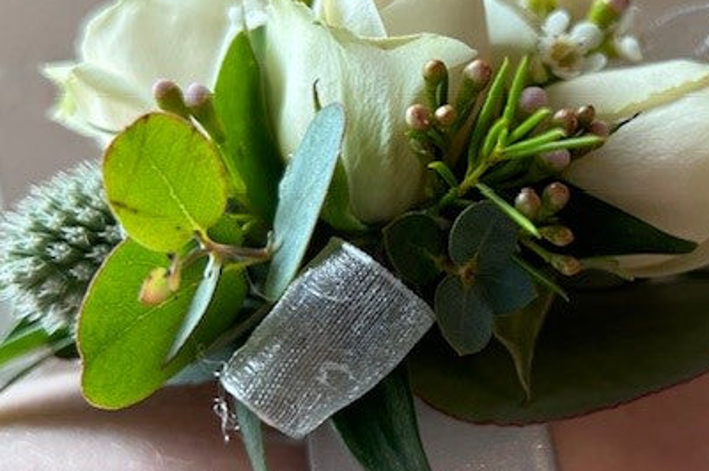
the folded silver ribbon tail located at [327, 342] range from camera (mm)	253
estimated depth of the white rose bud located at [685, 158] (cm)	26.9
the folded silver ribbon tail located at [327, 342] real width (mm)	18
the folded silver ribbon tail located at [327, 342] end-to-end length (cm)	2.8
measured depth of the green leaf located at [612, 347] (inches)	11.5
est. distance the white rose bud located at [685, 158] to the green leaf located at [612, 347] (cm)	3.8
